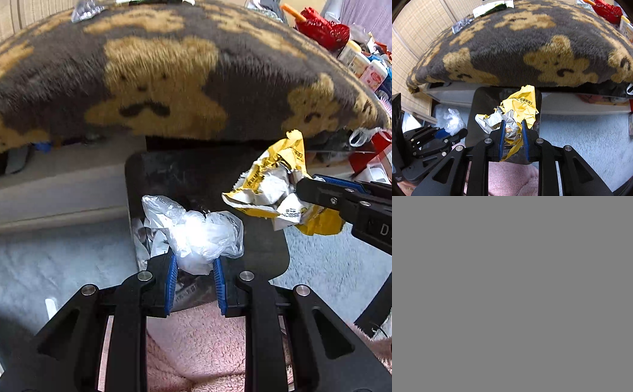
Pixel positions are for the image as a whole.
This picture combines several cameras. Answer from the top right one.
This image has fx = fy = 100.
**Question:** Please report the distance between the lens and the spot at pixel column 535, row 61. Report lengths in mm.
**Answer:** 125mm or so.

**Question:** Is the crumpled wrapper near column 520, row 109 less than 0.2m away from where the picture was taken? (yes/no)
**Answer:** yes

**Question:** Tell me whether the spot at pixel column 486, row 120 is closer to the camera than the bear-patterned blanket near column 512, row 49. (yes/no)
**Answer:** no

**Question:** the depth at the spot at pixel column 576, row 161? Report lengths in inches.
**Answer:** Roughly 1.9in from the viewpoint.

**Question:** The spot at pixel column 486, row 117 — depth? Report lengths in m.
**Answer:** The depth is 0.145m.

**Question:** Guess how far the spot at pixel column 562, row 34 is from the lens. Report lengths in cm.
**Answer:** Its depth is about 9.3cm.

